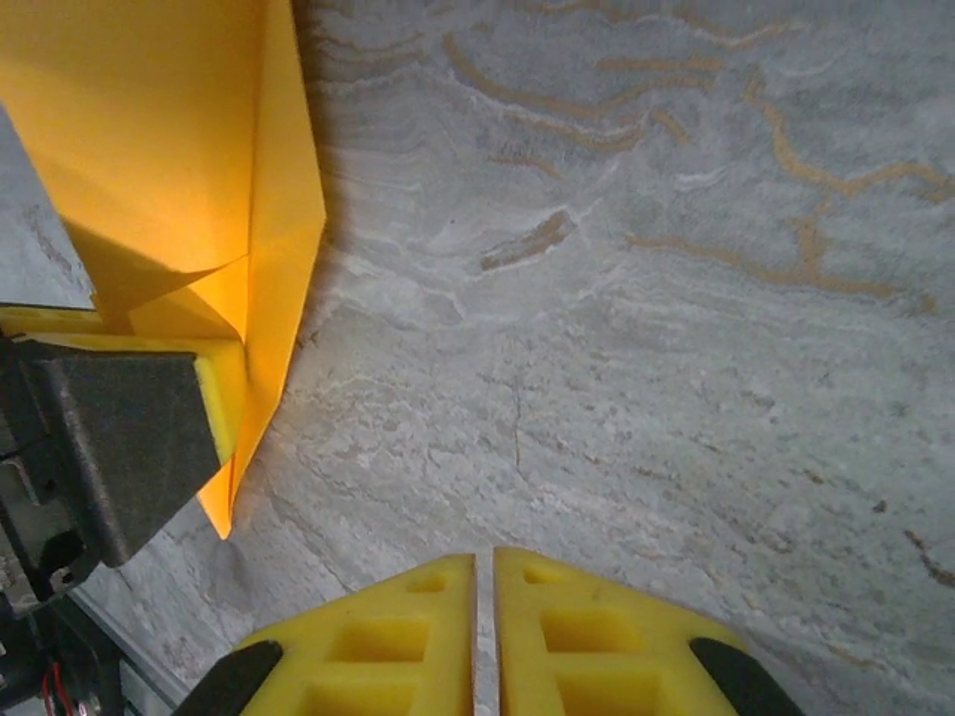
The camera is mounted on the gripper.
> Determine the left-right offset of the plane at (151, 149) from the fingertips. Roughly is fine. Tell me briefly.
90 mm to the left to line up with the plane at (151, 149).
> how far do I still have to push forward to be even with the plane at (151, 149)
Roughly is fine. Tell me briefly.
About 98 mm, forward only.
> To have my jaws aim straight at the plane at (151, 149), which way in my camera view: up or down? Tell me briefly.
Up, in the image.
